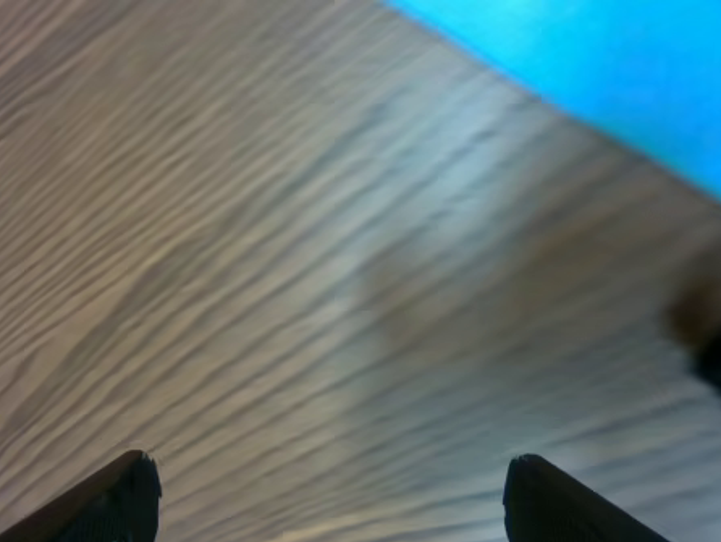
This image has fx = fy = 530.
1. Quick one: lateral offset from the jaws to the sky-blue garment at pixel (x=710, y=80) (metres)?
Approximately 0.098 metres to the right.
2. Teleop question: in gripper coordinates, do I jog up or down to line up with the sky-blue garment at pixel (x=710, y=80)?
Go up.
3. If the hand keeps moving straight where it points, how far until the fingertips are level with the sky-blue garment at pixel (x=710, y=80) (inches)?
Around 2.9 inches to go.
